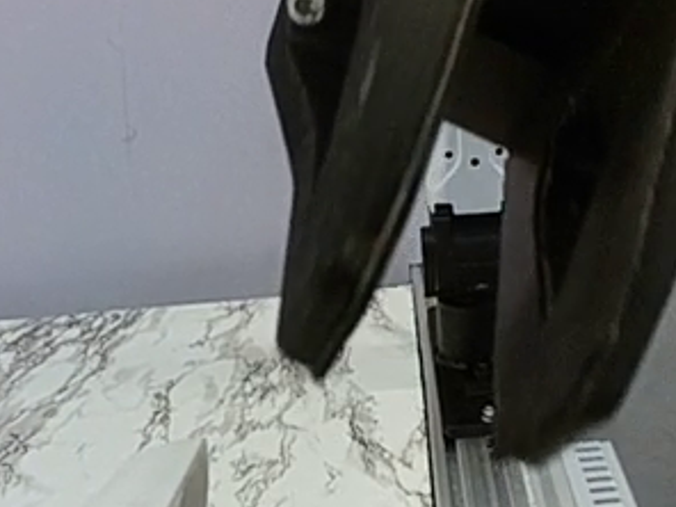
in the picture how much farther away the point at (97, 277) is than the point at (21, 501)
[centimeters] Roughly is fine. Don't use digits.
thirty-four centimetres
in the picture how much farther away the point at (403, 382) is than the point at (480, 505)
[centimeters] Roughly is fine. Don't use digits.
fourteen centimetres
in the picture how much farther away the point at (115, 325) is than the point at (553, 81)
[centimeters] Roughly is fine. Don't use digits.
sixty-five centimetres
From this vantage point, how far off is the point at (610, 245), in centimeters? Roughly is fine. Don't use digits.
seven centimetres
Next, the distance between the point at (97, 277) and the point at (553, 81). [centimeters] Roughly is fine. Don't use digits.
seventy-nine centimetres
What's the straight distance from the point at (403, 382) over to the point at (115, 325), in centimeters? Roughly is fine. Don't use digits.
thirty-two centimetres
